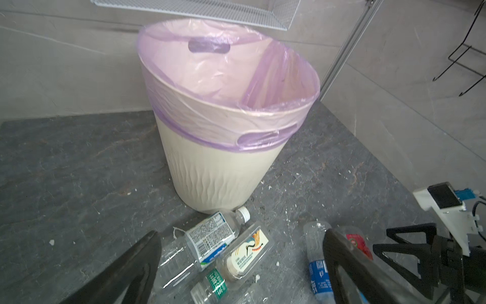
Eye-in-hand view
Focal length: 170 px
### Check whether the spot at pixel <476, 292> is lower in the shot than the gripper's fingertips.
Yep.

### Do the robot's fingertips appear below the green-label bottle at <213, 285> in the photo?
Nope.

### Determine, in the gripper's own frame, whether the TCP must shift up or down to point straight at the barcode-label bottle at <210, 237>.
The gripper should go down.

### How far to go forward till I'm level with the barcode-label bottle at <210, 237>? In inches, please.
I'd say 5.6 in.

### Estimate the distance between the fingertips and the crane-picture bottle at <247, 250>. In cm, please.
Around 25.0 cm to the crane-picture bottle at <247, 250>.

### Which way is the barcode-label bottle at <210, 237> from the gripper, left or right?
Going by the photo, left.

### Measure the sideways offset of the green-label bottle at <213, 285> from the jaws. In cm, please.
Approximately 4.6 cm left.

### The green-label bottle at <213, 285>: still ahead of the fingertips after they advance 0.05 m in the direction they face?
yep

